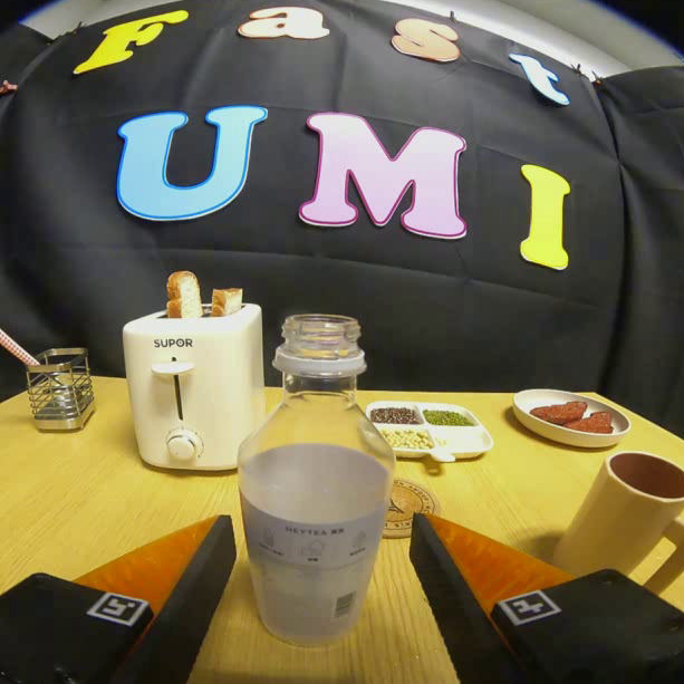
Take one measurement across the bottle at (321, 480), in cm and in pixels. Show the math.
Actual size ≈ 5.4 cm
Edges: (239, 480), (393, 480)
Apparent size = 393 - 239 = 154 px
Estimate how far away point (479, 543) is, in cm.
11.0
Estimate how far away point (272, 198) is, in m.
0.607
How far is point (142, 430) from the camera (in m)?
0.310
